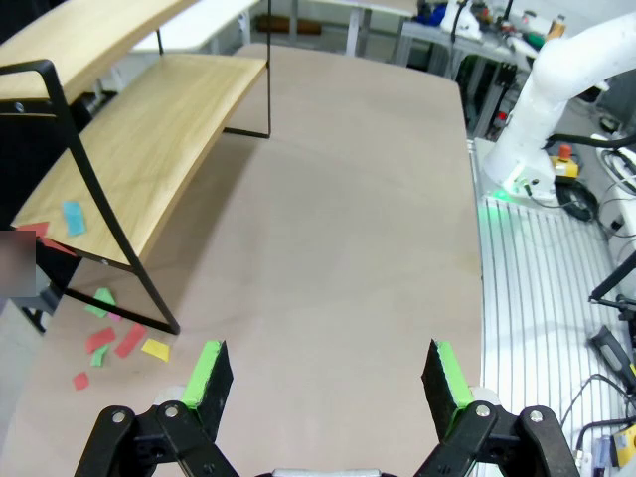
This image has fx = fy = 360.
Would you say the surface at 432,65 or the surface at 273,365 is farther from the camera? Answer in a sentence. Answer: Out of the surface at 432,65 and the surface at 273,365, the one further from the camera is the surface at 432,65.
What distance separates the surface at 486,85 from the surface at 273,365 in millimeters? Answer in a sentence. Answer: Measured point to point, the surface at 486,85 and the surface at 273,365 are 2278 millimetres apart.
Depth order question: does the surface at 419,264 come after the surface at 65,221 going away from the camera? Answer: yes
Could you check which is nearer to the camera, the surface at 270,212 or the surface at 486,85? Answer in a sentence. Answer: When the surface at 270,212 and the surface at 486,85 are compared by distance to the camera, the closer is the surface at 270,212.
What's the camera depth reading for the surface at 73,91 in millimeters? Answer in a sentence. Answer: The estimated depth of the surface at 73,91 from the camera is 166 millimetres.
